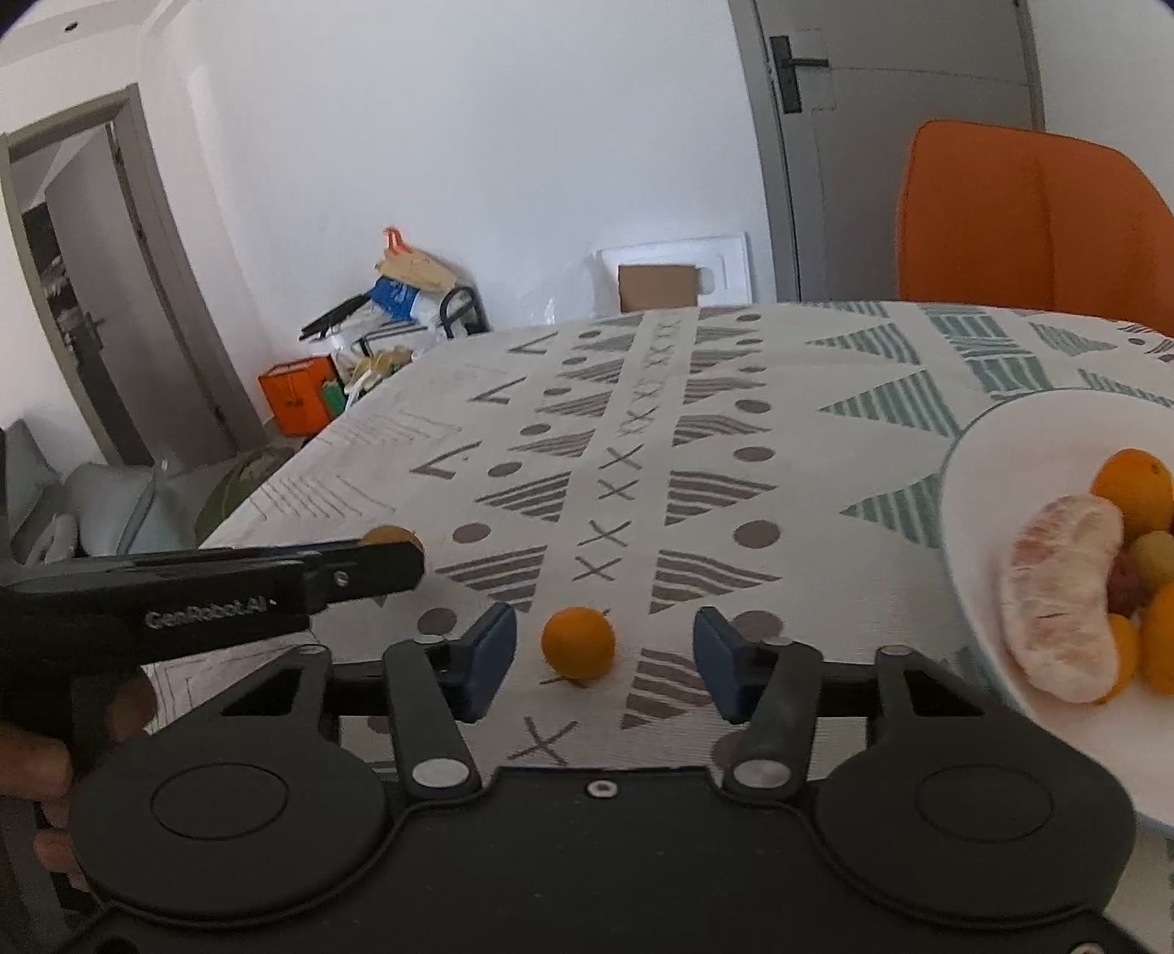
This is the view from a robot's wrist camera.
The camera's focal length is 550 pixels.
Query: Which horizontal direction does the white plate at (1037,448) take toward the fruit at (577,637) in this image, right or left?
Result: left
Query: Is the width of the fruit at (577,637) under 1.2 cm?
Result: no
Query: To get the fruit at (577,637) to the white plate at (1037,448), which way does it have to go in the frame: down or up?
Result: up
